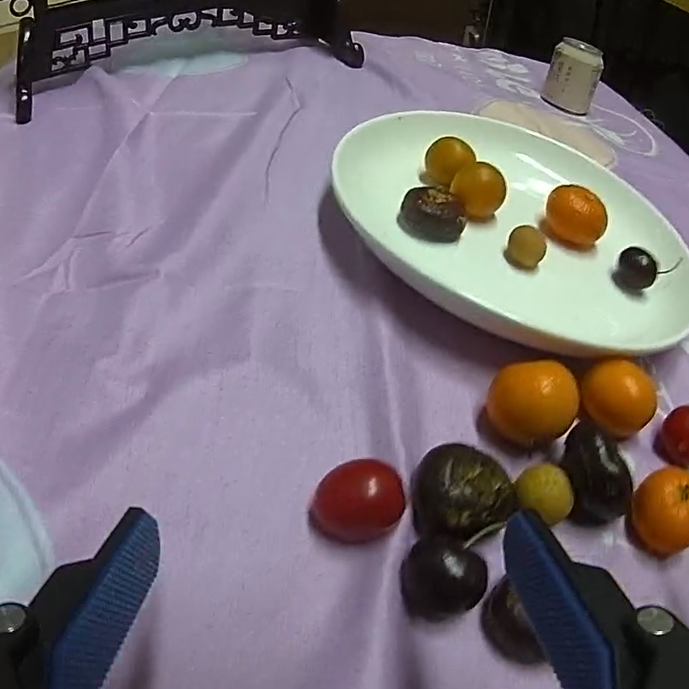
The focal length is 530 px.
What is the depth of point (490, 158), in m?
0.378
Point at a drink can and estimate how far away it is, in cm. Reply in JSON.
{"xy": [572, 76], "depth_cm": 51.0}
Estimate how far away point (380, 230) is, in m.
0.298
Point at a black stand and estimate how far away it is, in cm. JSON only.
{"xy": [176, 23], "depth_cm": 47.0}
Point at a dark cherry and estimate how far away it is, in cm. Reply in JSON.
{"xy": [637, 268], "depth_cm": 28.5}
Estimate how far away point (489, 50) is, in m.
0.668
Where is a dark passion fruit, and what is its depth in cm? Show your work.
Position in the image: (432, 213)
Edges: (402, 200), (463, 230)
Span in the image = √((463 - 402)² + (230 - 200)²) = 68 px
Physical span ≈ 4.0 cm
Depth = focal length · physical span / span in the image = 530 · 4.0 / 68 = 31.2 cm
